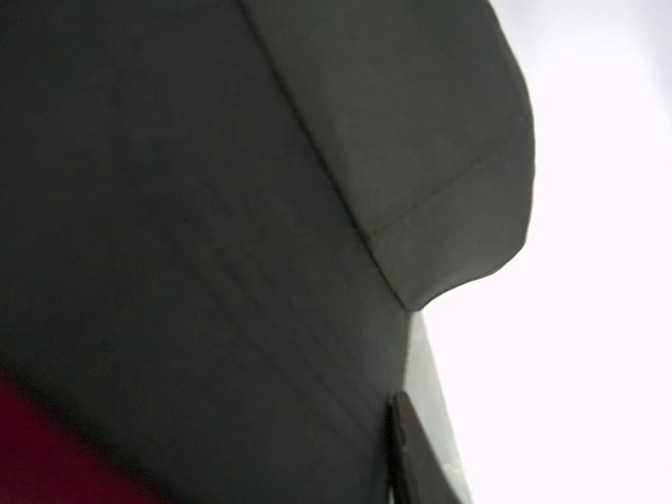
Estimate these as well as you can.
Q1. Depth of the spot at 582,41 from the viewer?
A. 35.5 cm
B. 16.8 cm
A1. B. 16.8 cm

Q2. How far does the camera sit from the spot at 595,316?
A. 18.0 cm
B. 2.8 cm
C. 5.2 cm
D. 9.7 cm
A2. A. 18.0 cm

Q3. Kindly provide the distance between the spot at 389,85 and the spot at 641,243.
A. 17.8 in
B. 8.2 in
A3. B. 8.2 in

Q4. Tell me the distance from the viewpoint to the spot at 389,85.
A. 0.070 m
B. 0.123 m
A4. A. 0.070 m

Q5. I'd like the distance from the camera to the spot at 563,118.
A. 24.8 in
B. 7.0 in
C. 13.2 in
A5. B. 7.0 in

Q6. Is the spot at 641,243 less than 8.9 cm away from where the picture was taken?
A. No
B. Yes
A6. A. No

